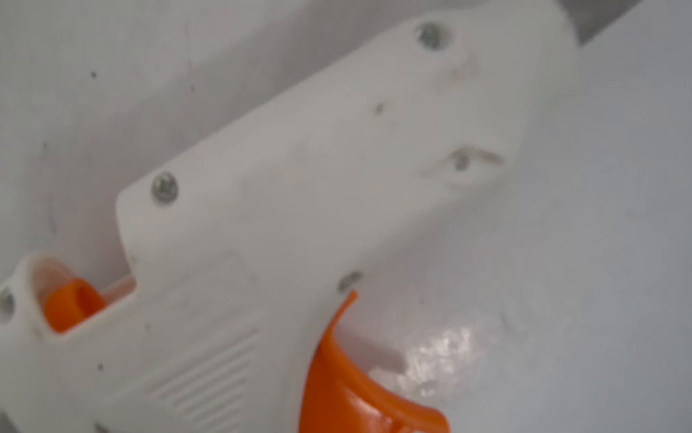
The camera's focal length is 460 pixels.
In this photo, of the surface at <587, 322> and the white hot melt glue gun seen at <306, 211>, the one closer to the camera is the white hot melt glue gun seen at <306, 211>.
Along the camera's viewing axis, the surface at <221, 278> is 6.7 cm out.
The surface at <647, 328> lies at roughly 10.9 cm from the camera.
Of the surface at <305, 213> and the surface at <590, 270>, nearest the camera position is the surface at <305, 213>.
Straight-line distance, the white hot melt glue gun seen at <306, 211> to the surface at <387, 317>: 3.9 cm.
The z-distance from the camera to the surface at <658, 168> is 10.4 cm.
